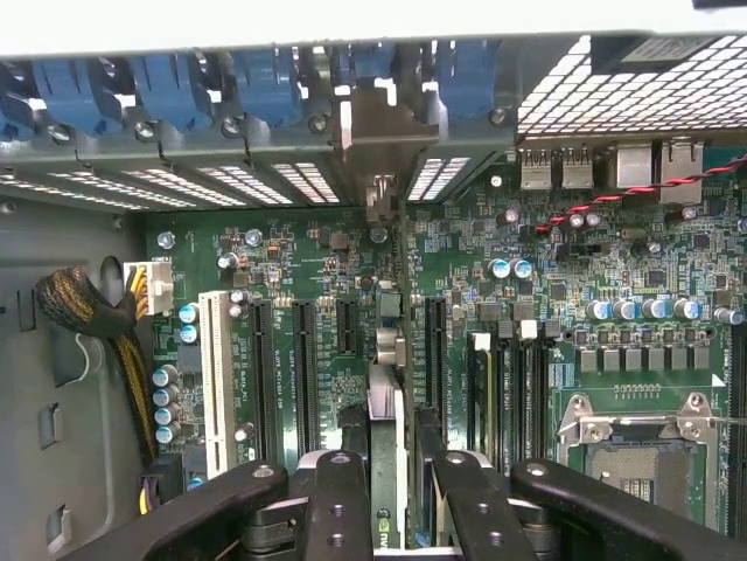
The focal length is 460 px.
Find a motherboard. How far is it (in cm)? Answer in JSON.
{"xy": [569, 345], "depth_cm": 21.6}
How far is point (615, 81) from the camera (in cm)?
12.1
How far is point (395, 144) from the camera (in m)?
0.109
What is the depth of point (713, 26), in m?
0.065
